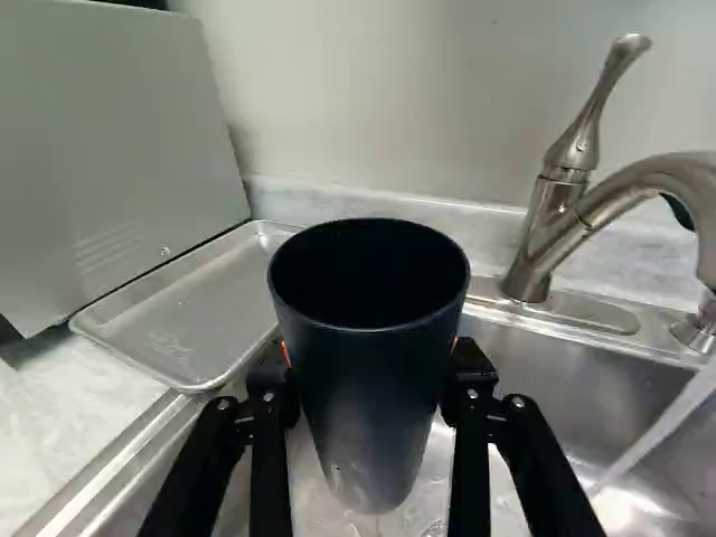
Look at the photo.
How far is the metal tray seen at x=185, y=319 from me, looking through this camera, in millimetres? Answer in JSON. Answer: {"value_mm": 336}
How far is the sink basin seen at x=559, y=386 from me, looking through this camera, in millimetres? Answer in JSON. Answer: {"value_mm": 328}
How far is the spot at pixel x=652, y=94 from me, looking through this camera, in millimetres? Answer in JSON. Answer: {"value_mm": 282}
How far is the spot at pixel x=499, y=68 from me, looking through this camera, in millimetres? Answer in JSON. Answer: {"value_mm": 321}
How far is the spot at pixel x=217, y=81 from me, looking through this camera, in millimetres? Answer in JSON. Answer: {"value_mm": 460}
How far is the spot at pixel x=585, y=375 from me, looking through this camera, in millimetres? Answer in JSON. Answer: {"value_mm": 311}
